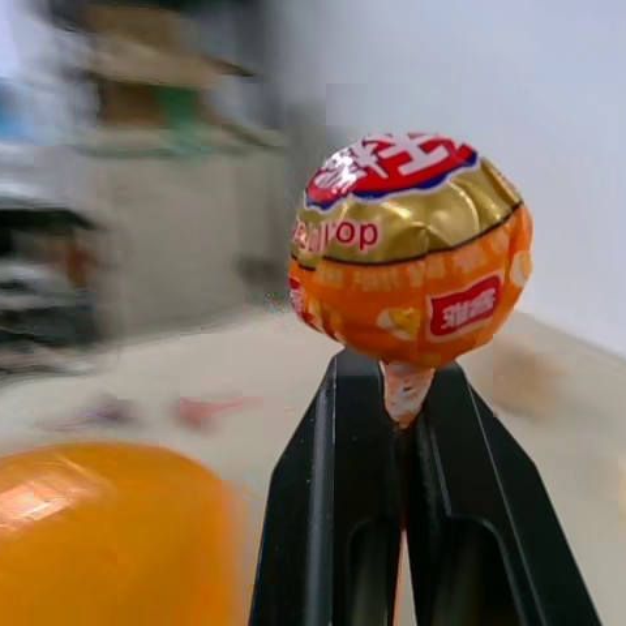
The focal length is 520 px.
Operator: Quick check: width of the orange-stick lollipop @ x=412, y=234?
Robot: About 3.1 centimeters, judging by the image.
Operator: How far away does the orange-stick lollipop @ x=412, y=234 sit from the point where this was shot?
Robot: Looks like 5.7 centimeters.
